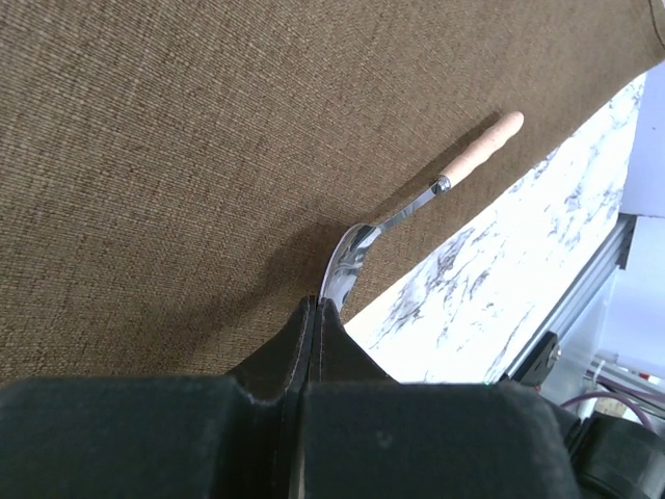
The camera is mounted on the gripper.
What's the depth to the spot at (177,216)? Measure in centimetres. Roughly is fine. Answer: 12 centimetres
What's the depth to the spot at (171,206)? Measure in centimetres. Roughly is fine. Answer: 12 centimetres
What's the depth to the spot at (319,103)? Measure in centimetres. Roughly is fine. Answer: 14 centimetres
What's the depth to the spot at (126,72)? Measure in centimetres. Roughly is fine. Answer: 10 centimetres
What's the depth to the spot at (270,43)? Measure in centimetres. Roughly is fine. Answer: 12 centimetres
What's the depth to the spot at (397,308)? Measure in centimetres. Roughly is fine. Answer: 23 centimetres
